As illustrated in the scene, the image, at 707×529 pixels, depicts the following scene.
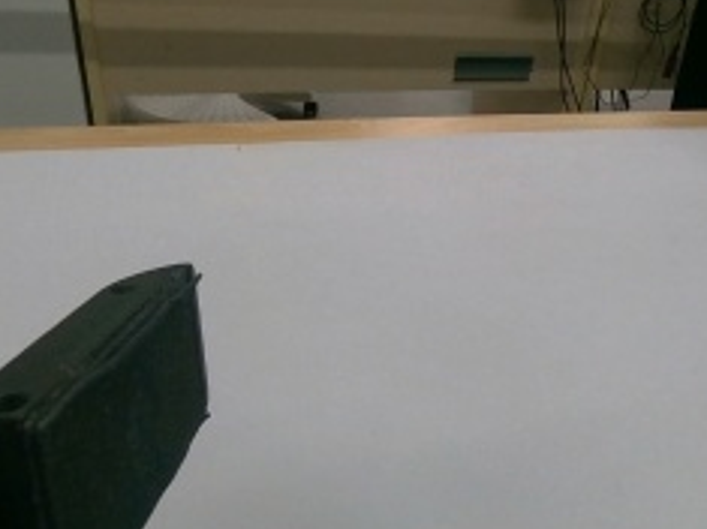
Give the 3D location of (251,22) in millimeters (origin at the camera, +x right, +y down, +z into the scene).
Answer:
(-210, -507, 1384)

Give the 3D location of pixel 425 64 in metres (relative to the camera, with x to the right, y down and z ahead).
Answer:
(0.173, -0.473, 1.523)

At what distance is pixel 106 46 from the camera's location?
1342 mm

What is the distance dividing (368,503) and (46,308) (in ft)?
0.484

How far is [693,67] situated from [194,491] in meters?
1.575

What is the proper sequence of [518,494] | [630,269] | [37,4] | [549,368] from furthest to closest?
1. [37,4]
2. [630,269]
3. [549,368]
4. [518,494]

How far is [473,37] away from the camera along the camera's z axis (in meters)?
1.513

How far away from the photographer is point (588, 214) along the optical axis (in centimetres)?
35.0

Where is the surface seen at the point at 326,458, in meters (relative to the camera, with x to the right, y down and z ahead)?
(-0.007, 0.057, 0.196)

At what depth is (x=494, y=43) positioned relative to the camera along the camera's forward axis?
1.534 meters

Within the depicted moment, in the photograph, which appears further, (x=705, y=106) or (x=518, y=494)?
(x=705, y=106)

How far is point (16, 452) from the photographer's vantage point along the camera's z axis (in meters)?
0.062

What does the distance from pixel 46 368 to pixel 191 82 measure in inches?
56.83

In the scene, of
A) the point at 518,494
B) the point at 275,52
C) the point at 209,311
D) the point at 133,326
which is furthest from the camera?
the point at 275,52

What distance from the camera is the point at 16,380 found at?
6.8 cm

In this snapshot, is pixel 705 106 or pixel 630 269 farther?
pixel 705 106

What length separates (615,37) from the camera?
63.02 inches

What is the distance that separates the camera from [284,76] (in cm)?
146.5

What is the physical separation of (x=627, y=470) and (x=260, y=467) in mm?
111

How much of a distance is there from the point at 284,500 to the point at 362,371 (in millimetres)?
60

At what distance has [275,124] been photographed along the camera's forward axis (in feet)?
1.631

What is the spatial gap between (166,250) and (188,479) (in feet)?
0.428

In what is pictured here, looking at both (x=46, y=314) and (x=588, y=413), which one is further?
(x=46, y=314)
